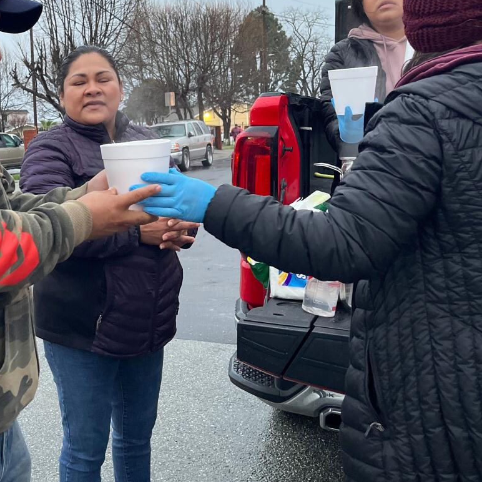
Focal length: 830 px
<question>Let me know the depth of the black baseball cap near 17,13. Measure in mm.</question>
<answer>Close to 1654 mm.</answer>
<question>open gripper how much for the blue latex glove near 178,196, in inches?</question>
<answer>I'd say 3.5 in.</answer>
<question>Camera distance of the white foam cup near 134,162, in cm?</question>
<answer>About 171.5 cm.</answer>
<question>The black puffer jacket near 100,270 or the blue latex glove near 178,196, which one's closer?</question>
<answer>The blue latex glove is the nearer one.</answer>
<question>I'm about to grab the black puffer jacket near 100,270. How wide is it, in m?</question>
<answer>Something like 0.422 m.</answer>
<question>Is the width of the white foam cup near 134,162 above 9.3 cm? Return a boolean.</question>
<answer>True</answer>
